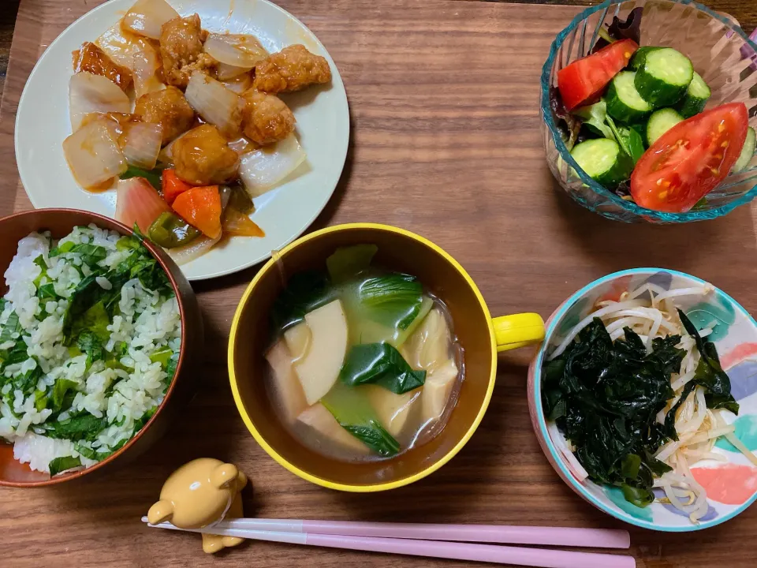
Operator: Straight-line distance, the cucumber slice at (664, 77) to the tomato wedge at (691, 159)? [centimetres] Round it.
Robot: 4 centimetres
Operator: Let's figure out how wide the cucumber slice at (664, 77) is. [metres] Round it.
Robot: 0.02 metres wide.
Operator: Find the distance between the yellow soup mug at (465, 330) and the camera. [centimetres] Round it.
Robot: About 29 centimetres from the camera.
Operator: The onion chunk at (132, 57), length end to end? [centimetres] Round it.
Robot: That's around 4 centimetres.
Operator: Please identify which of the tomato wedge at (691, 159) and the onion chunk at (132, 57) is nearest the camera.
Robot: Should be the tomato wedge.
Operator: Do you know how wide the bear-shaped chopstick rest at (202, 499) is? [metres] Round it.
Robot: Something like 0.04 metres.
